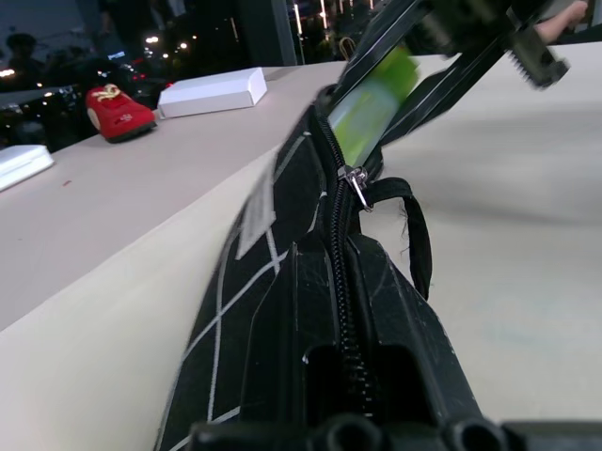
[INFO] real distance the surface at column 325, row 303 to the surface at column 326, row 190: 5.1 centimetres
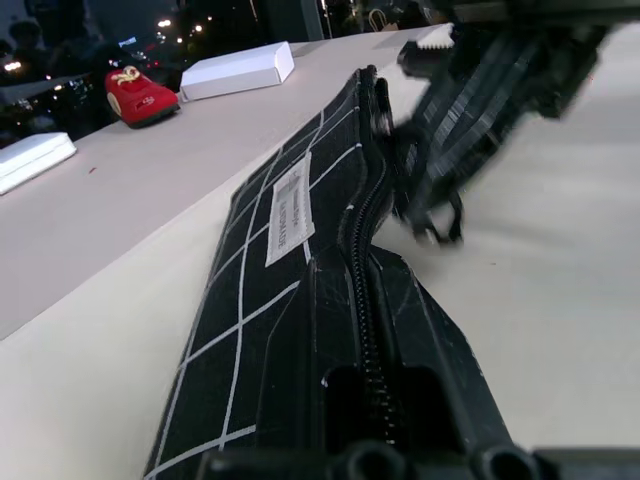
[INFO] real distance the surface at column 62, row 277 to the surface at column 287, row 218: 24.1 centimetres
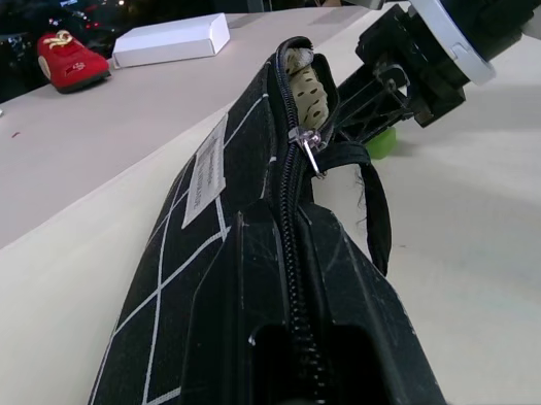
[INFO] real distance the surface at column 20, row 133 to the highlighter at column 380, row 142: 45.5 centimetres
